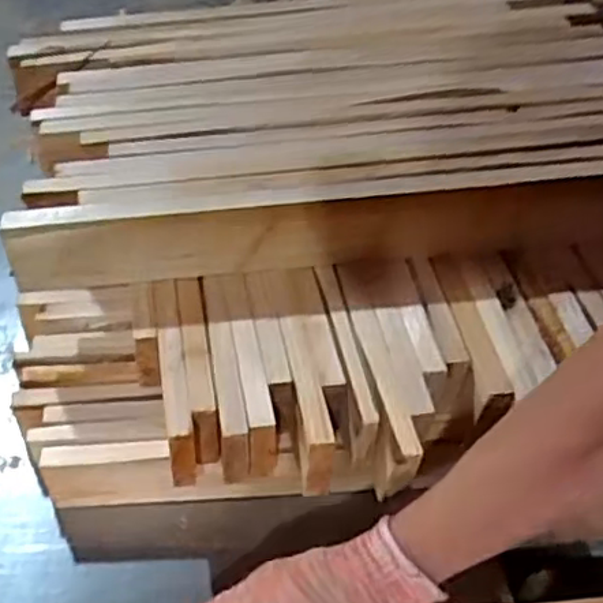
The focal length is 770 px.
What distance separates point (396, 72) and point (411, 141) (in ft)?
0.309

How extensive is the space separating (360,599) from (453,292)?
254 millimetres

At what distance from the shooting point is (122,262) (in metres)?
0.594

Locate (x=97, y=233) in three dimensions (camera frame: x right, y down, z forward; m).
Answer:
(-0.154, -0.051, 0.569)

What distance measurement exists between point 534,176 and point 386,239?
11.4 cm

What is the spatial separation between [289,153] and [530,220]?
0.635ft

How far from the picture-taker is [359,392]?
54.6 cm

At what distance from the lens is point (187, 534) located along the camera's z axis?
1.994 ft

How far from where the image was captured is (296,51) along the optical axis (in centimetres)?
72.8

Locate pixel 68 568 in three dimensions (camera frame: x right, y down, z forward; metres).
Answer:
(-0.185, 0.213, 0.577)

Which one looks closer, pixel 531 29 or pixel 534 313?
pixel 534 313

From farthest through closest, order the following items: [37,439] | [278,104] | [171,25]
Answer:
[171,25] > [278,104] > [37,439]

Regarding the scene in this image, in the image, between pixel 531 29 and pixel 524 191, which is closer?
pixel 524 191

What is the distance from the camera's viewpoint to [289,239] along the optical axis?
1.982 feet

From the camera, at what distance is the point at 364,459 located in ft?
1.861

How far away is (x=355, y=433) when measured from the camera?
0.541 m

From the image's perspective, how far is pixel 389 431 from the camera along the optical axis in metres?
0.527

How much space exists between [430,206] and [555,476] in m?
0.235

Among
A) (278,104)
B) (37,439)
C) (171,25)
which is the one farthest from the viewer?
(171,25)

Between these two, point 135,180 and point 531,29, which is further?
point 531,29

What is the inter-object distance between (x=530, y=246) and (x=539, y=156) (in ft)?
0.231

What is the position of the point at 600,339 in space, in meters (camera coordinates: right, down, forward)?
(0.162, 0.023, 0.458)

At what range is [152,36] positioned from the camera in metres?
0.742
